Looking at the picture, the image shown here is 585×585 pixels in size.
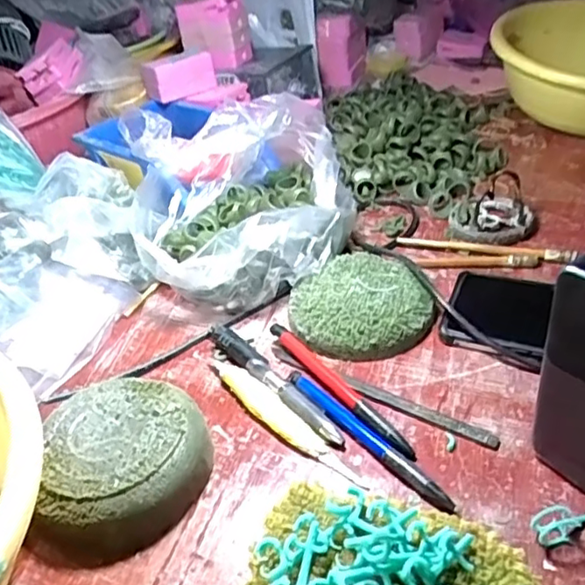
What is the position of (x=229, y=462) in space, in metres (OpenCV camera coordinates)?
(-0.038, 0.103, 0.371)

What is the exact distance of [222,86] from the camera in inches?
27.38

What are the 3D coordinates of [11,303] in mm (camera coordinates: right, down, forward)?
(-225, 9, 492)

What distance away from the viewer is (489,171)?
61.4 cm

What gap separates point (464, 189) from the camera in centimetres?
58.0

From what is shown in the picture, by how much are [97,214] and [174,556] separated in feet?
0.943

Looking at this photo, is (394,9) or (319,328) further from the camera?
(394,9)

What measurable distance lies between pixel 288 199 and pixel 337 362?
6.54 inches

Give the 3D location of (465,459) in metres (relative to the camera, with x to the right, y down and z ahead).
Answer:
(0.099, 0.096, 0.352)

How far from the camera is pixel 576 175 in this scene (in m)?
0.588

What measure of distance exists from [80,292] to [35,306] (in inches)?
1.44

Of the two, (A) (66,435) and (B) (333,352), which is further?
(B) (333,352)

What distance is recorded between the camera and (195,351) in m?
0.456

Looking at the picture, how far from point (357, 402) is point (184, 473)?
115 millimetres

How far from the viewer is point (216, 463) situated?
37.2cm

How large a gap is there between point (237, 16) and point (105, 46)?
0.160 meters

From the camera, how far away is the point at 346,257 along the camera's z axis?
19.34 inches

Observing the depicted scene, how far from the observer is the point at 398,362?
0.423 m

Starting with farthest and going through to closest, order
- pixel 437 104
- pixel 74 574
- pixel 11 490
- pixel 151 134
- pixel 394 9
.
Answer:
pixel 394 9, pixel 437 104, pixel 151 134, pixel 74 574, pixel 11 490

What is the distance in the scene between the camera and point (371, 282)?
1.509 ft

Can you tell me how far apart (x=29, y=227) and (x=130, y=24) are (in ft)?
1.533

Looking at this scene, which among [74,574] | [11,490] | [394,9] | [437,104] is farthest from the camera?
[394,9]

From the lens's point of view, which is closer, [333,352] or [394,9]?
[333,352]
